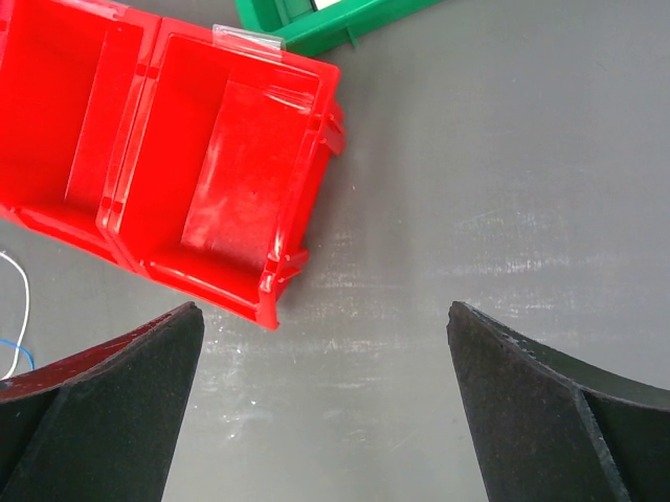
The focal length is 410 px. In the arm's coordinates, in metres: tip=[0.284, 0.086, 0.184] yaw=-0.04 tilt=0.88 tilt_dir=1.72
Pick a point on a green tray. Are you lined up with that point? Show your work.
Green tray: at (310, 31)
Where the gripper would land, going straight down: (377, 276)
Error right in the picture ~ -0.034 m
Error up in the picture ~ 0.157 m
Picture right, in the arm's axes = (cos(yaw), sin(yaw)) = (cos(-0.04), sin(-0.04)) = (0.999, -0.040)
Picture up, in the arm's axes = (-sin(yaw), cos(yaw)) = (0.040, 0.999)
Move = error right * picture right + error up * picture up = -0.034 * (0.999, -0.040) + 0.157 * (0.040, 0.999) = (-0.028, 0.158) m
Target = tip + move = (0.284, 0.086) + (-0.028, 0.158) = (0.256, 0.244) m
Length of the move = sqrt((-0.028)**2 + 0.158**2) = 0.160 m
Lined up (within 0.02 m)? 0.160 >= 0.02, so no
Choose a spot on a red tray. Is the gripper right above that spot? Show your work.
Red tray: at (171, 149)
Where the gripper would land, going straight down: (377, 276)
Error right in the picture ~ -0.142 m
Error up in the picture ~ 0.092 m
Picture right, in the arm's axes = (cos(yaw), sin(yaw)) = (cos(-0.04), sin(-0.04)) = (0.999, -0.040)
Picture up, in the arm's axes = (-sin(yaw), cos(yaw)) = (0.040, 0.999)
Move = error right * picture right + error up * picture up = -0.142 * (0.999, -0.040) + 0.092 * (0.040, 0.999) = (-0.138, 0.098) m
Target = tip + move = (0.284, 0.086) + (-0.138, 0.098) = (0.146, 0.184) m
Length of the move = sqrt((-0.138)**2 + 0.098**2) = 0.169 m
Lined up (within 0.02 m)? 0.169 >= 0.02, so no
